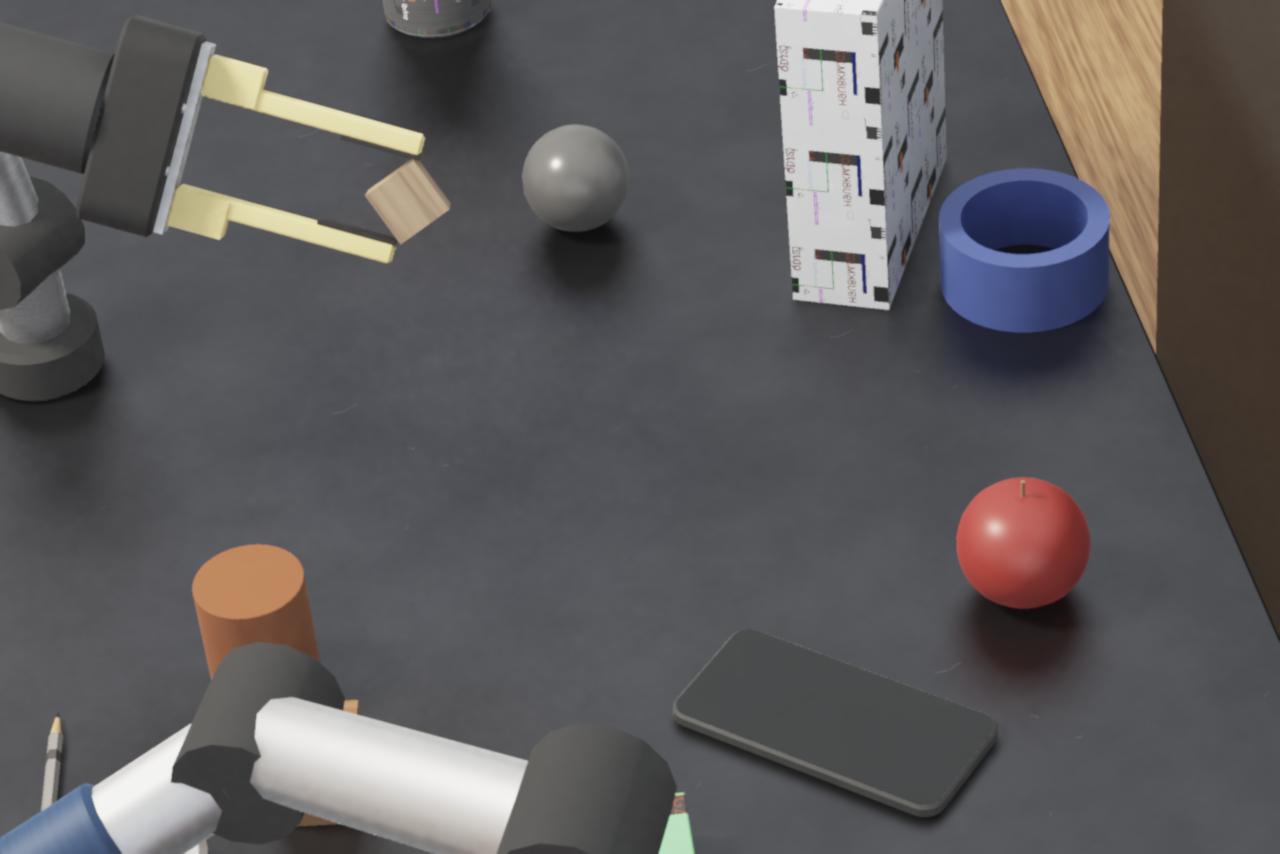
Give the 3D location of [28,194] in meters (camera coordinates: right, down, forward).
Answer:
(-0.357, -0.136, 2.016)

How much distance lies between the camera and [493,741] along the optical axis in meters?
1.814

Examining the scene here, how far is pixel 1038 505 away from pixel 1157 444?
16.0 cm

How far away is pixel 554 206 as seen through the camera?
2131mm

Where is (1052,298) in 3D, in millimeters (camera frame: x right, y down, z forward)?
(244, -76, 2037)

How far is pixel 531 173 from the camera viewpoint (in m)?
2.135

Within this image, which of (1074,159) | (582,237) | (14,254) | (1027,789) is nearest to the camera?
(1027,789)

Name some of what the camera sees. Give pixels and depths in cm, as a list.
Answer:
- block (408, 200): 181.2 cm

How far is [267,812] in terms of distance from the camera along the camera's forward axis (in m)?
1.452

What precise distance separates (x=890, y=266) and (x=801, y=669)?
33.5cm

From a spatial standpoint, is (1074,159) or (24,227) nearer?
(24,227)

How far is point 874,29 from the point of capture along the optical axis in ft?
6.409

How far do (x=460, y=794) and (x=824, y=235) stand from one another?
0.795m

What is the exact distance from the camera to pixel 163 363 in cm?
209.4

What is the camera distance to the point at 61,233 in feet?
6.668

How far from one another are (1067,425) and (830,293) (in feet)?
0.603

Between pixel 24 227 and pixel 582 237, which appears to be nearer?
pixel 24 227

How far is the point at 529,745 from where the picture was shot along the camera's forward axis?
1.810 meters
